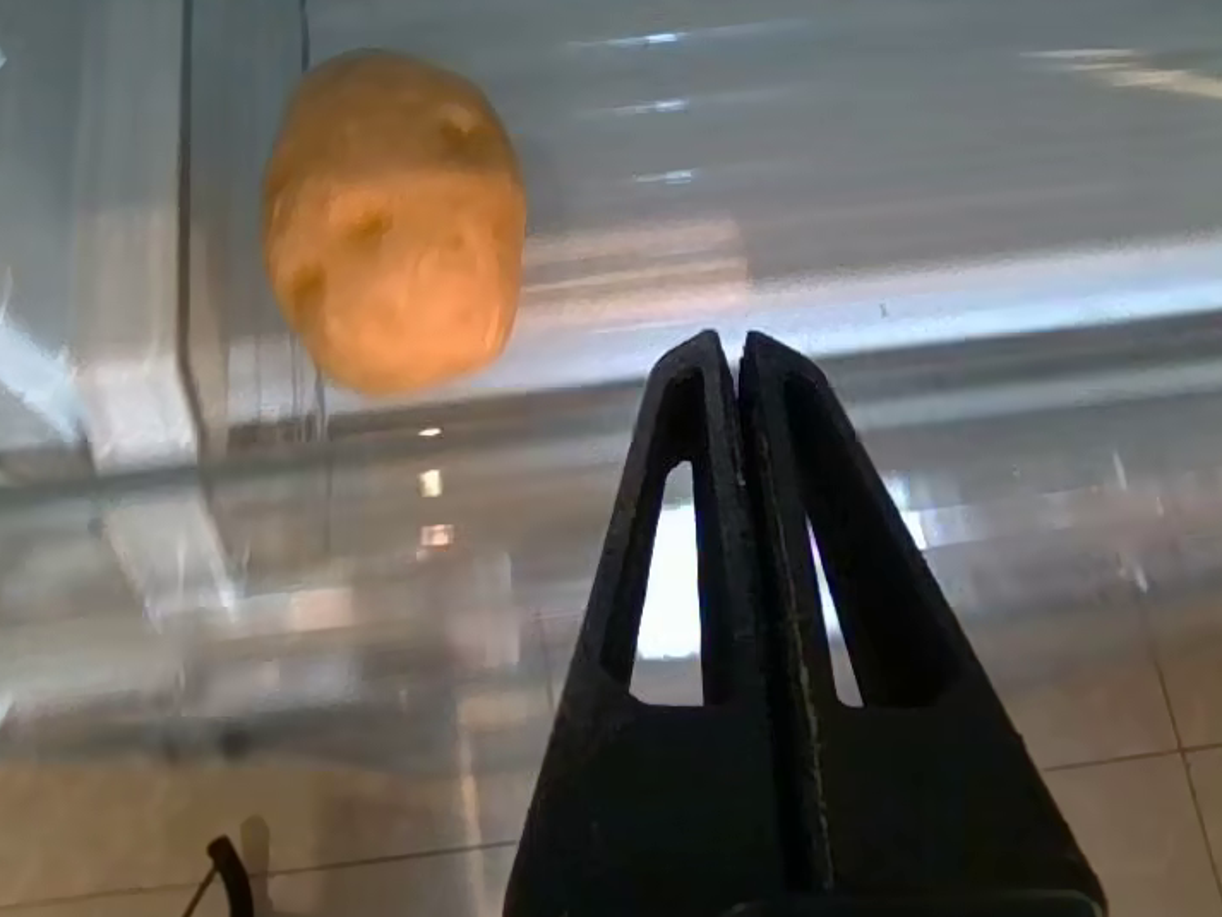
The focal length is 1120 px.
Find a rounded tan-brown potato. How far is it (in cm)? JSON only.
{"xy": [395, 220], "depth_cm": 25.8}
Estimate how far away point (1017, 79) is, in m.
0.335
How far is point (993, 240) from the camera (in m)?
0.319
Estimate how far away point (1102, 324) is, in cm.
35.1
